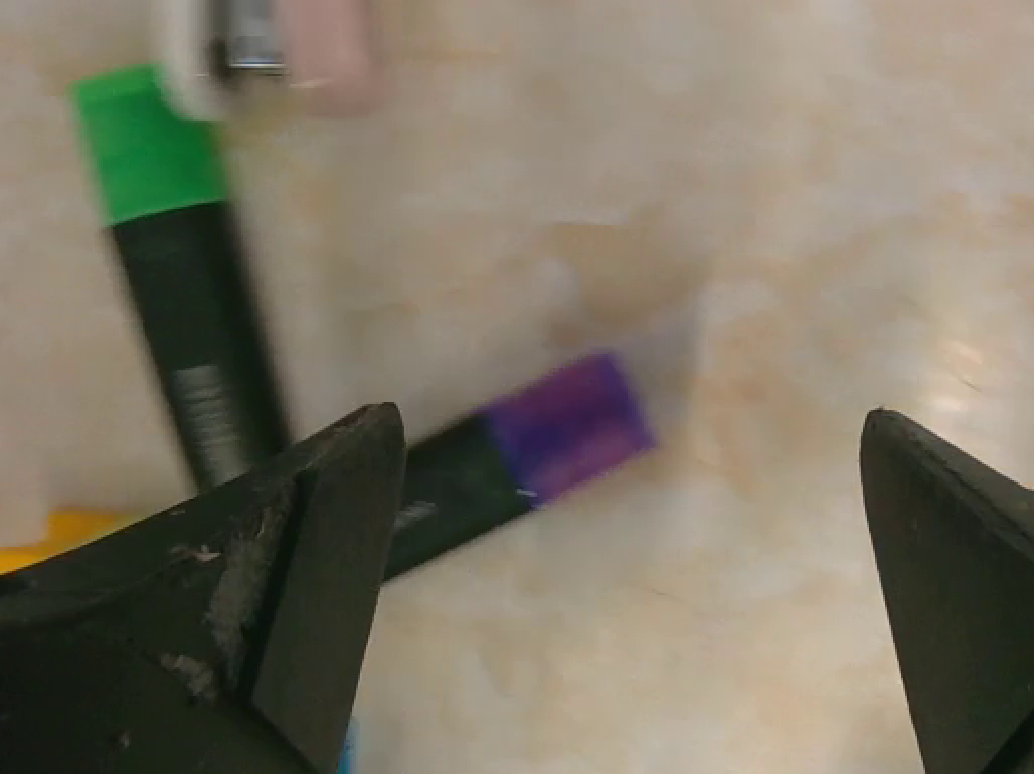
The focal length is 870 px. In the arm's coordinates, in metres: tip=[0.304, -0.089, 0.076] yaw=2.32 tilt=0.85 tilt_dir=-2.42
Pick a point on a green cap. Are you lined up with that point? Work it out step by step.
Green cap: pixel (153, 157)
Where the gripper would land if it went straight down: (618, 402)
Gap right in the image ≈ -0.102 m
Gap up in the image ≈ 0.053 m
Image right, in the arm's axes = (cos(yaw), sin(yaw)) = (cos(2.32), sin(2.32)) = (-0.681, 0.732)
Image up, in the arm's axes = (-sin(yaw), cos(yaw)) = (-0.732, -0.681)
Move = gap right * image right + gap up * image up = -0.102 * (-0.681, 0.732) + 0.053 * (-0.732, -0.681) = (0.031, -0.111) m
Target = tip + move = (0.304, -0.089) + (0.031, -0.111) = (0.335, -0.200) m
Distance to move = sqrt(0.031^2 + (-0.111)^2) = 0.115 m
Lined up (within 0.02 m)? 0.115 >= 0.02, so no
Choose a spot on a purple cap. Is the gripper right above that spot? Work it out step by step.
Purple cap: pixel (534, 443)
Where the gripper would land if it went straight down: (618, 402)
Gap right in the image ≈ -0.019 m
Gap up in the image ≈ -0.010 m
Image right, in the arm's axes = (cos(yaw), sin(yaw)) = (cos(2.32), sin(2.32)) = (-0.681, 0.732)
Image up, in the arm's axes = (-sin(yaw), cos(yaw)) = (-0.732, -0.681)
Move = gap right * image right + gap up * image up = -0.019 * (-0.681, 0.732) + (-0.010) * (-0.732, -0.681) = (0.020, -0.007) m
Target = tip + move = (0.304, -0.089) + (0.020, -0.007) = (0.324, -0.096) m
Distance to move = sqrt(0.020^2 + (-0.007)^2) = 0.021 m
Lined up (within 0.02 m)? 0.021 >= 0.02, so no
